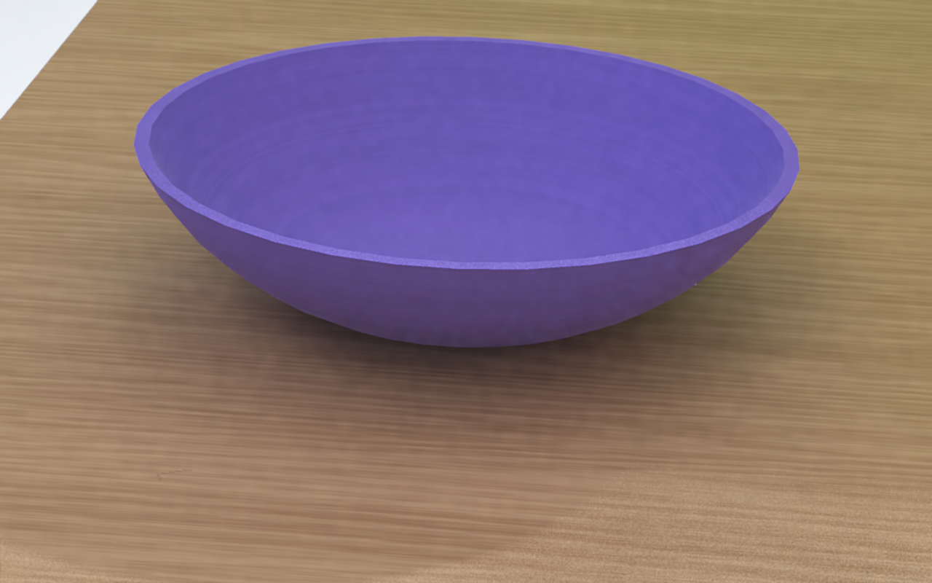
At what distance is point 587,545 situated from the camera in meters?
0.369

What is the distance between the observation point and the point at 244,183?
477mm

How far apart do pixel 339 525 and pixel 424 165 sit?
149mm

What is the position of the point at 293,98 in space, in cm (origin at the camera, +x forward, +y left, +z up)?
(49.8, 3.9, 4.4)

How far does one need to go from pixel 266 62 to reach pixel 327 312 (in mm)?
98

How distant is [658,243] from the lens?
1.545 feet

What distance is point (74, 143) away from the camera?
535 mm

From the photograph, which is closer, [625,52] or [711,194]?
[711,194]

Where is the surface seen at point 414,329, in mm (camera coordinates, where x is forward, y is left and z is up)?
(413, 10, -7)

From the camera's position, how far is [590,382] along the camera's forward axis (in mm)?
425

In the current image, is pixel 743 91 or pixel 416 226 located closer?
pixel 416 226

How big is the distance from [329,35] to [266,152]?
0.140 metres

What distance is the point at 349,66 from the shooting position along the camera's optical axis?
50.6 cm

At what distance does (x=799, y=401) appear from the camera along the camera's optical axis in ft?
1.380

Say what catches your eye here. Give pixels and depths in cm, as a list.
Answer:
- bowl (465,183): 50.2 cm

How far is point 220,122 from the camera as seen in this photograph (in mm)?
481

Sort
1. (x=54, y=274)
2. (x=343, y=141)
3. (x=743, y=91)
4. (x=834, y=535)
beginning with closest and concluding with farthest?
(x=834, y=535), (x=54, y=274), (x=343, y=141), (x=743, y=91)

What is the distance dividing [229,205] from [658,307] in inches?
3.68
